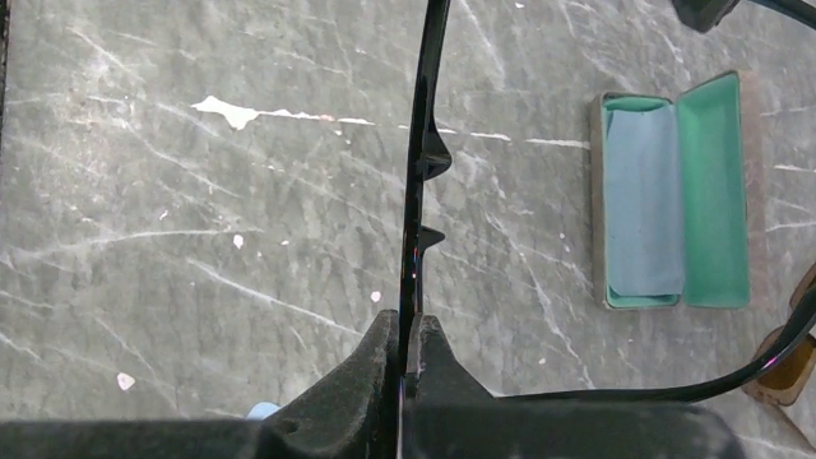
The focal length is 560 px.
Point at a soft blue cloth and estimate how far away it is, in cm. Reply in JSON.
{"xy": [643, 172], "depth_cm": 42.0}
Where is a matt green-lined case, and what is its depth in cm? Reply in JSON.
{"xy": [676, 249], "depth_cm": 41.3}
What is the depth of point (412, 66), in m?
0.39
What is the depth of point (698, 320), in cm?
44.1
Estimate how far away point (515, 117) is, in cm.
40.6
